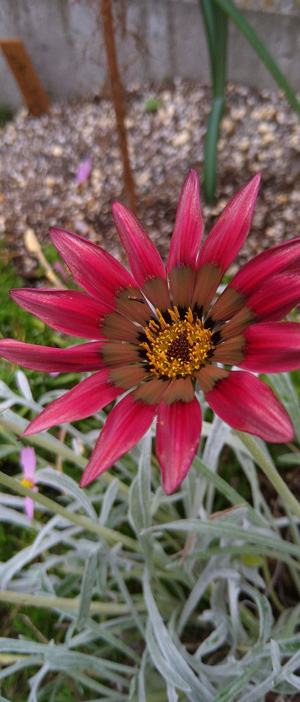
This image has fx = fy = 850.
<question>How far back from the lens is the gazania petal at pixel <187, 226>? Tell me briefly.</question>
<answer>Depth: 8.0 inches.</answer>
<question>What distance is the small pink flower at pixel <28, 476> from the camera at? Tell me briefly.</question>
<answer>Maybe 10.6 inches.</answer>
<question>Find the real distance, not the image one, between the small pink flower at pixel <28, 476> and the gazania petal at pixel <187, 226>. Tell me briefly.</question>
<answer>About 4.2 inches.</answer>
<question>How far from the camera would you say the flower center disc at pixel <177, 344> is? Answer in a sentence.</question>
<answer>It's about 8.6 inches away.</answer>
<question>Along the viewing direction, how far away is point <227, 235>? Tell me briefly.</question>
<answer>7.9 inches from the camera.</answer>
<question>From this vantage point, how far off is point <177, 256>? Tell me briefly.</question>
<answer>About 8.2 inches from the camera.</answer>
